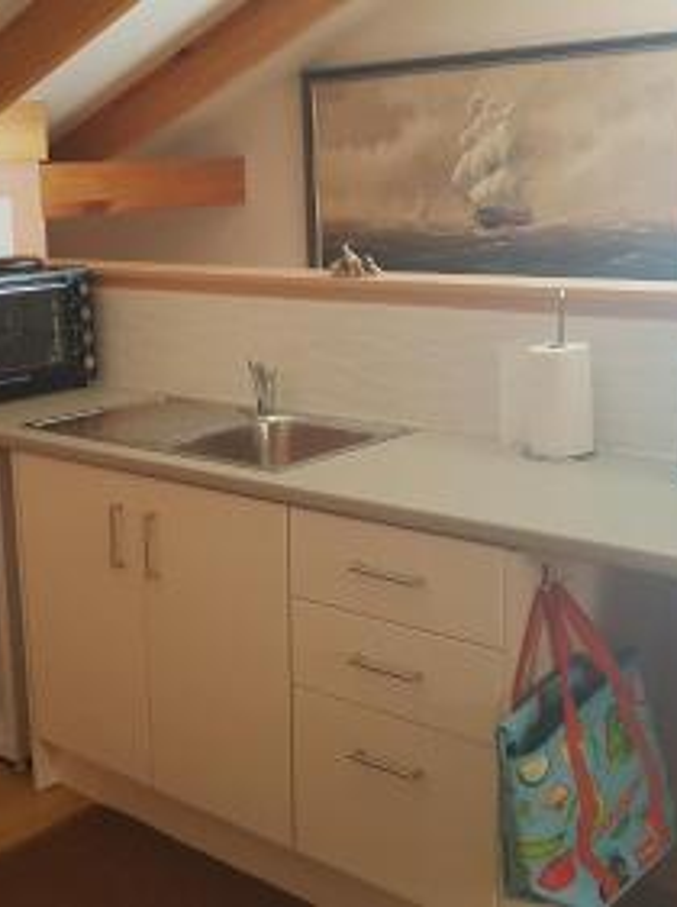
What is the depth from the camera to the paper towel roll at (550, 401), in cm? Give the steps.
Opposite edges: (555, 344), (555, 459)
True span across the line of sight ≈ 21.7 cm
Span in the image = 459 - 344 = 115 px
Focal length ≈ 1290 px
Distance = focal length · true span / span in the image = 1290 · 21.7 / 115 = 243.4 cm
